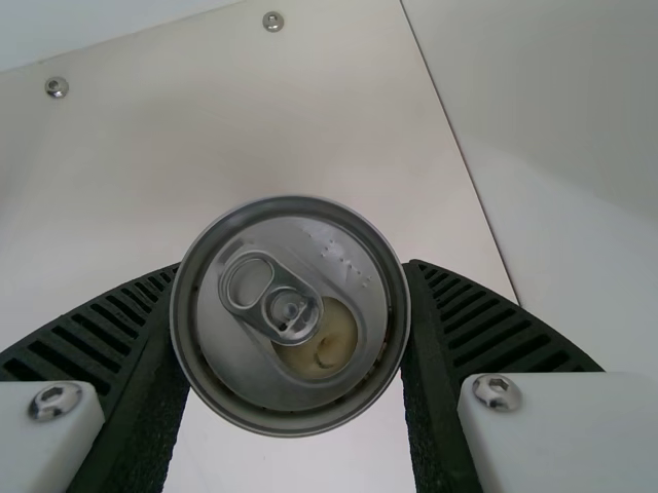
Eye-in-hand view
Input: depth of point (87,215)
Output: Around 23.4 cm.
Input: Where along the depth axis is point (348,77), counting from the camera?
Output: Around 25.0 cm.
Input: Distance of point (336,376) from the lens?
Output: Around 9.1 cm.
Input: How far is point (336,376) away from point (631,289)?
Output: Around 22.7 cm.
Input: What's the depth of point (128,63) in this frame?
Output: Around 24.4 cm.
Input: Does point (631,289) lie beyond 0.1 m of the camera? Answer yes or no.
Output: Yes.
